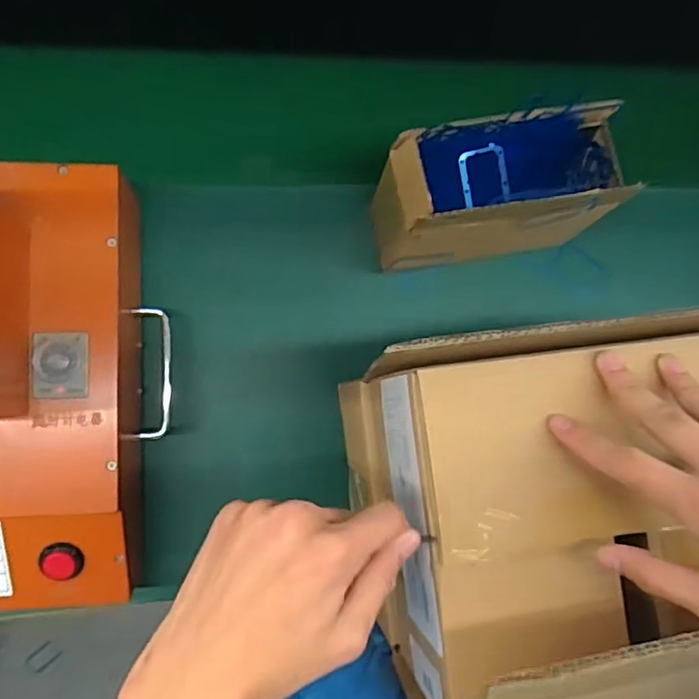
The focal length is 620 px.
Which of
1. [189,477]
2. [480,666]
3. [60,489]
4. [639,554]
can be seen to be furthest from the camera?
[189,477]

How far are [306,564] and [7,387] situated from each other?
27.9 cm

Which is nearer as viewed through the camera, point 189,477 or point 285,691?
point 285,691

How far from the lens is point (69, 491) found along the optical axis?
18.07 inches

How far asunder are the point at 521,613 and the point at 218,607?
0.161 meters

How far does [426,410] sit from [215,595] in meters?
0.135

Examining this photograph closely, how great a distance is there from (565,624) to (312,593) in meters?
0.155

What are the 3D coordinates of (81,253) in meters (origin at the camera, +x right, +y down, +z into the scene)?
(-0.203, -0.073, 0.468)

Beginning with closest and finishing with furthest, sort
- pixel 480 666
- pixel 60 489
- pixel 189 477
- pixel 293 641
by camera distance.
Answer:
pixel 293 641
pixel 480 666
pixel 60 489
pixel 189 477

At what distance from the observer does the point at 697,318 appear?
376 mm

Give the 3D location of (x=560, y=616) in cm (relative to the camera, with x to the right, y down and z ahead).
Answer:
(11.3, 14.3, 33.2)

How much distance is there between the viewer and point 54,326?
470mm

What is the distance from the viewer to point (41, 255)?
18.35 inches

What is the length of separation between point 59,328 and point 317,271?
23.5cm

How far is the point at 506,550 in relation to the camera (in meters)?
0.323

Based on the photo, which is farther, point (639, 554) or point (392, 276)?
point (392, 276)

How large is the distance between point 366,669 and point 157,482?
25.4 centimetres

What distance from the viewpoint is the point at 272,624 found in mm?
260

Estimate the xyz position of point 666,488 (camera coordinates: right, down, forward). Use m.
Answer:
(0.139, 0.061, 0.272)

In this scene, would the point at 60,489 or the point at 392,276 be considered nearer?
the point at 60,489

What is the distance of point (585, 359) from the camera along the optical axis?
33.7 centimetres

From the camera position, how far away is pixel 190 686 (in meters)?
0.257

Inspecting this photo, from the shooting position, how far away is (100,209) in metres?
0.475
